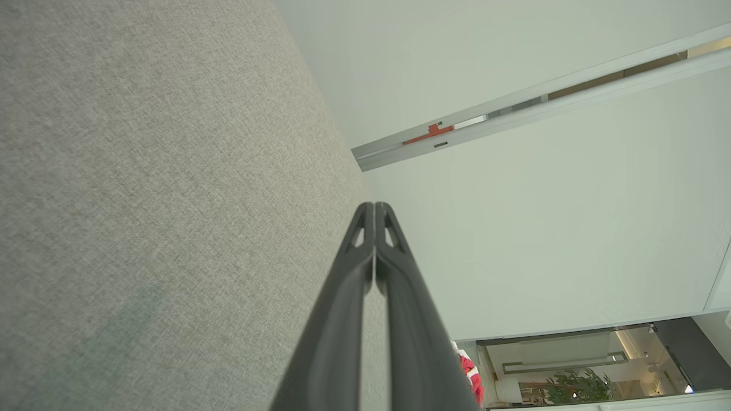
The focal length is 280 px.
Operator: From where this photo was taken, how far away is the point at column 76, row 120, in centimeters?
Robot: 12.7 cm or so.
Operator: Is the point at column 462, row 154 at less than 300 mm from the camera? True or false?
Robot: false
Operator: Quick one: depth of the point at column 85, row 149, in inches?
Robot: 5.0 in, roughly.
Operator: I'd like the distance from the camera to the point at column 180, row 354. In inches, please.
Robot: Looks like 5.8 in.
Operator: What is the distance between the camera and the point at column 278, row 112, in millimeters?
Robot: That's 277 mm.
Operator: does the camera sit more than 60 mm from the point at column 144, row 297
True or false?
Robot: true
